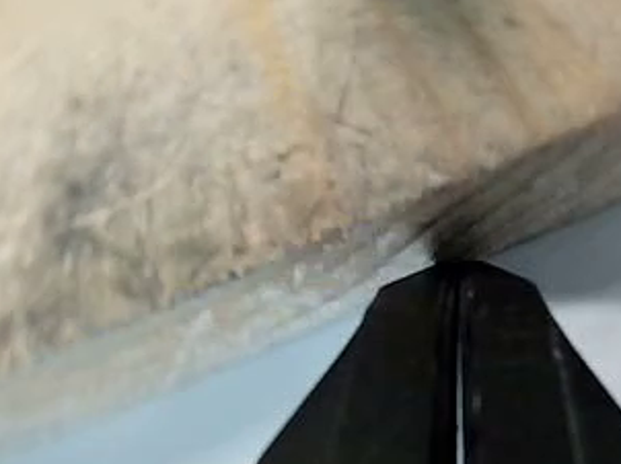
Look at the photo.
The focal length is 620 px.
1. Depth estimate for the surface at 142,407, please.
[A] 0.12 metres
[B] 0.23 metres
A
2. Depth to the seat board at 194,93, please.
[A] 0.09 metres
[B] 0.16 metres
A
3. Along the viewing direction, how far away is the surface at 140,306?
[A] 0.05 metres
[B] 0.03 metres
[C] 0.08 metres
C
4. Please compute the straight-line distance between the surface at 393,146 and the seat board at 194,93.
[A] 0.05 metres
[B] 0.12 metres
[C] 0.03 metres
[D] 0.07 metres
C
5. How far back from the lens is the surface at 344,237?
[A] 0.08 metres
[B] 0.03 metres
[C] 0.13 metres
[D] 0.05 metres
A
